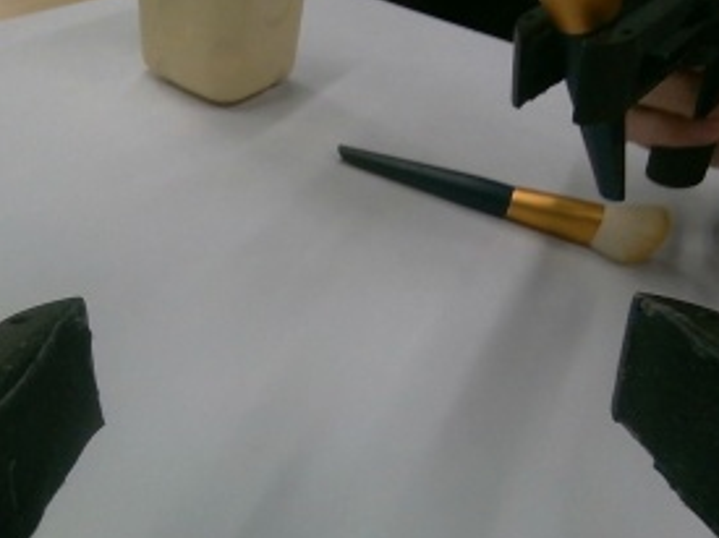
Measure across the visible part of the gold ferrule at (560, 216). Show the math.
True size ≈ 4.6 cm
Edges: (511, 204), (600, 226)
Apparent size = √((600 - 511)² + (226 - 204)²) = 92 px
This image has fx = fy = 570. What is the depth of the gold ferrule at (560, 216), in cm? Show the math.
Distance = focal length · true size / apparent size = 570 · 4.6 / 92 = 28.5 cm
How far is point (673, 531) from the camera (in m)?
0.189
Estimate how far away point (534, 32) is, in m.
0.158
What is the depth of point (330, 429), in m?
0.199
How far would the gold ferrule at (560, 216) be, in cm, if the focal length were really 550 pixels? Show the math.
Distance = focal length · true size / apparent size = 550 · 4.6 / 92 = 27.5 cm
